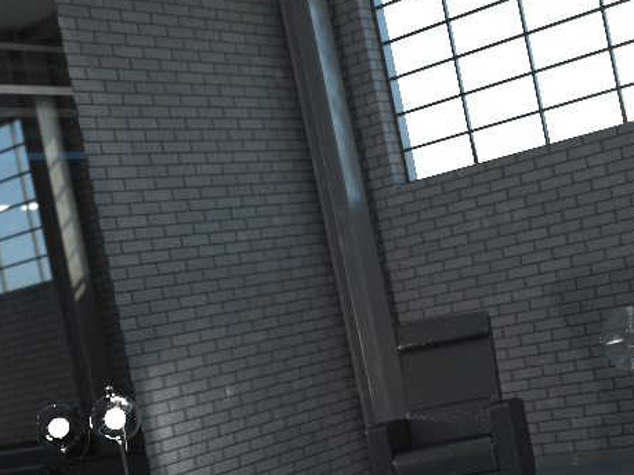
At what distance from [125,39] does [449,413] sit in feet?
9.55

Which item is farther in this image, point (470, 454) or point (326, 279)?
point (326, 279)

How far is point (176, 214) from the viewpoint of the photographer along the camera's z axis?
7.42m

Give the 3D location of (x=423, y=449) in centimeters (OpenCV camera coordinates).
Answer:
(54, 108, 618)

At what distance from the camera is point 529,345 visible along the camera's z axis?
7.75m

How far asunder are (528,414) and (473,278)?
3.16 feet

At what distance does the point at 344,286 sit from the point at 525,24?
2.10 meters

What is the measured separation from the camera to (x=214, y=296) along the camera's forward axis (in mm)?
7528

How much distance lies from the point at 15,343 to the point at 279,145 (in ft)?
8.80

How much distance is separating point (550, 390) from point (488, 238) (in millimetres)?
1058

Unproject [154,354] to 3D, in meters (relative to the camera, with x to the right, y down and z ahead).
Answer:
(-0.93, 0.67, 7.06)

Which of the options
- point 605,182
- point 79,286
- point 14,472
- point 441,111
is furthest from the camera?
point 441,111

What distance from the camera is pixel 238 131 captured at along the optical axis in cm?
799

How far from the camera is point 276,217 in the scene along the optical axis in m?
8.11

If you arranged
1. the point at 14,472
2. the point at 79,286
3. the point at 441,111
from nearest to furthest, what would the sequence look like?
1. the point at 14,472
2. the point at 79,286
3. the point at 441,111

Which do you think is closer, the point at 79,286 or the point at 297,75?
the point at 79,286

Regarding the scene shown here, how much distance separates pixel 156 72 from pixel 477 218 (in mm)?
2212

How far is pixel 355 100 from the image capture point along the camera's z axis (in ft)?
27.8

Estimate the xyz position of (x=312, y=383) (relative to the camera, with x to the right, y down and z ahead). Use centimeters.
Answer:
(-3, 96, 805)

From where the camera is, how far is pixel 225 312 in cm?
757

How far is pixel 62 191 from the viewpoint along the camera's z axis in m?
6.62

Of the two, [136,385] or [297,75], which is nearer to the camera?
[136,385]

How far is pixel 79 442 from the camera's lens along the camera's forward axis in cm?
636
